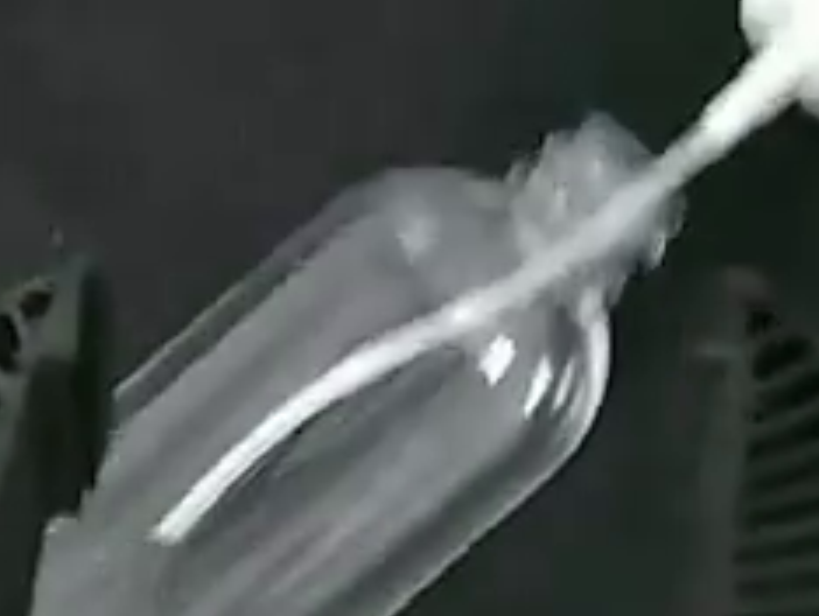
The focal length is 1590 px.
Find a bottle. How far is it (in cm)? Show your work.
Location: (278, 502)
Endpoints: (165, 347), (400, 606)
Size in pixels = √((400 − 165)² + (606 − 347)²) = 350 px
True size ≈ 4.9 cm
Depth = focal length × true size / size in pixels = 1590 × 4.9 / 350 = 22.3 cm
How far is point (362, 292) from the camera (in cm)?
22.7
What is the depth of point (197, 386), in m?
0.231
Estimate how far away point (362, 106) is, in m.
0.237
